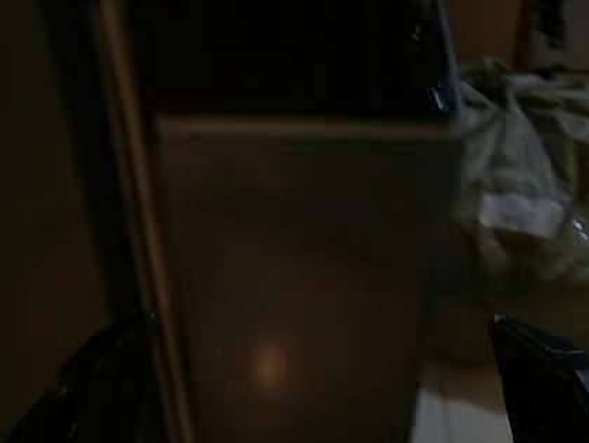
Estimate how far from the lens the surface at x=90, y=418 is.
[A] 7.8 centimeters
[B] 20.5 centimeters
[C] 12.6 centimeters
A
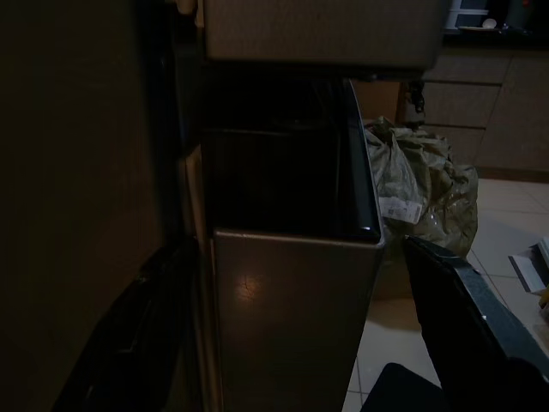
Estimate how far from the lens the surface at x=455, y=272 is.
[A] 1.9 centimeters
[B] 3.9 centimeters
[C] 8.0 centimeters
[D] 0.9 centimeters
C
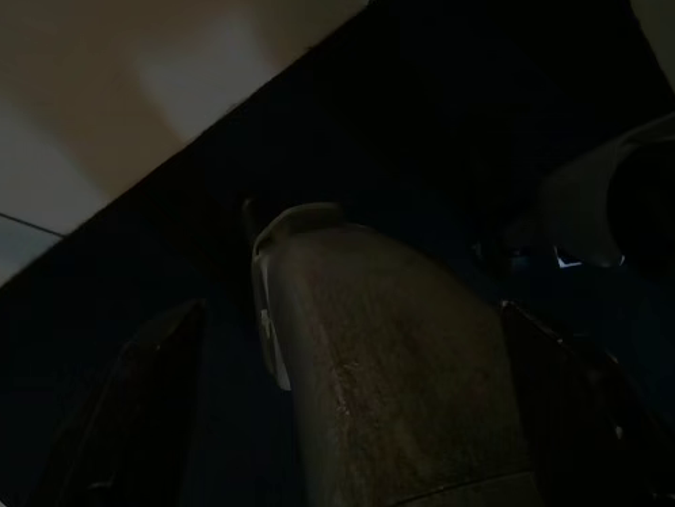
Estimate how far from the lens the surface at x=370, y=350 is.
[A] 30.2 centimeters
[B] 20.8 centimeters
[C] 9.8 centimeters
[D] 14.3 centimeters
D
